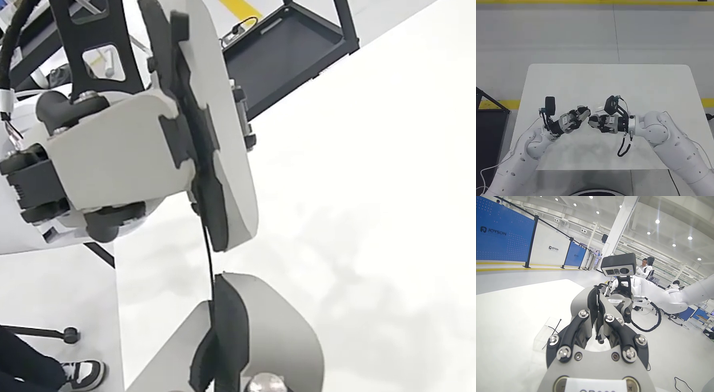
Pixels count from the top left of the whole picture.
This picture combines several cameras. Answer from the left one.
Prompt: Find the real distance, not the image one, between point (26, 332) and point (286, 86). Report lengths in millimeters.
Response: About 1077 millimeters

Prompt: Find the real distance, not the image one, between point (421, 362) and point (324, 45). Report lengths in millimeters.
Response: About 842 millimeters

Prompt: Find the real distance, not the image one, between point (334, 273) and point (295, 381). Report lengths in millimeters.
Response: About 233 millimeters

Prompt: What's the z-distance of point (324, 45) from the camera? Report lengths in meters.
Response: About 0.945 meters

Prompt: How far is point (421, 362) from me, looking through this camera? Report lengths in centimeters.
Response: About 23.3 centimeters

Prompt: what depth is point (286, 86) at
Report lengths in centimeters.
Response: About 93.3 centimeters

